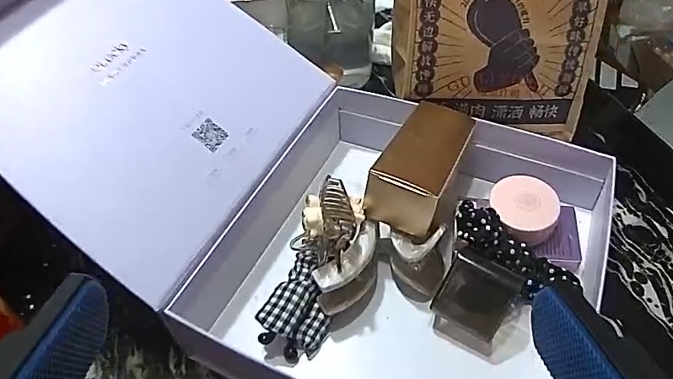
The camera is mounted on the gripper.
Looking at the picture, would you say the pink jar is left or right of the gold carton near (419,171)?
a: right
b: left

a

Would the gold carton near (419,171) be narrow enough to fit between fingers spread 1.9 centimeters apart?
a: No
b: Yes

a

